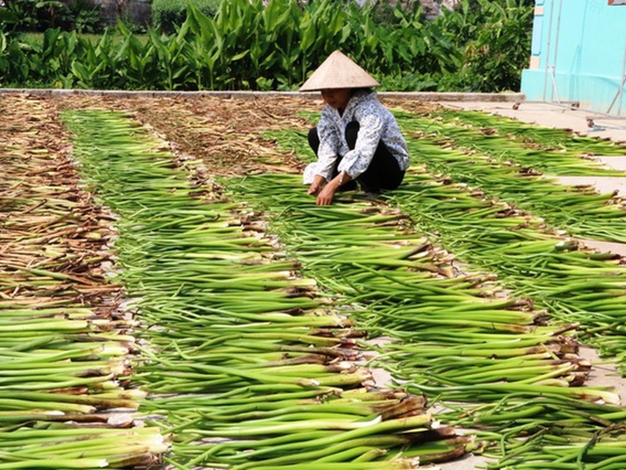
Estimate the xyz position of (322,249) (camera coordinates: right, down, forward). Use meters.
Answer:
(0.04, 0.06, 3.33)

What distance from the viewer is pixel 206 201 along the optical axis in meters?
4.23

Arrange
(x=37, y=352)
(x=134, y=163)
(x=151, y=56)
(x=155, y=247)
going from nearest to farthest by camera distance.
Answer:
(x=37, y=352), (x=155, y=247), (x=134, y=163), (x=151, y=56)

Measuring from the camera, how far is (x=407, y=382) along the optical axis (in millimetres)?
2283

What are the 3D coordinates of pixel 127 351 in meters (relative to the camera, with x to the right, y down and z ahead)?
(-0.52, 0.32, 2.39)

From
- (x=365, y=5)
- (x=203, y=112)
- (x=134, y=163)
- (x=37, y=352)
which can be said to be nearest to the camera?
(x=37, y=352)

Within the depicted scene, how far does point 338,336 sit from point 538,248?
1150 millimetres

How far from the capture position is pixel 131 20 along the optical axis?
26.7m

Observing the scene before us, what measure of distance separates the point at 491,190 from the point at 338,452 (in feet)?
9.64

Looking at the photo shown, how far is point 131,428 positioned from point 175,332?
572mm

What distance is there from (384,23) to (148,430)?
1647 cm

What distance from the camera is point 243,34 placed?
10.6 m

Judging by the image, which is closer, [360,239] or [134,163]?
[360,239]

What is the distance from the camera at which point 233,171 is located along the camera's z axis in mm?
5027

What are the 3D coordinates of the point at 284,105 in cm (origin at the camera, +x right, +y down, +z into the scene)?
(-31, -139, 912)

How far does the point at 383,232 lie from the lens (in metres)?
3.63

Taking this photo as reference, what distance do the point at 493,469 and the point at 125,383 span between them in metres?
0.99

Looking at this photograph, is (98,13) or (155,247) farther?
(98,13)

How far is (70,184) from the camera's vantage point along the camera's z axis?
461 centimetres

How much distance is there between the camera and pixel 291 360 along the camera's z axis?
7.47 feet

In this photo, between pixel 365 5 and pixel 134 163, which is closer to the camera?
pixel 134 163

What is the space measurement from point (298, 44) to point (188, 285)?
27.8 feet

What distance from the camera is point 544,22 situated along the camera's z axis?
10517 mm
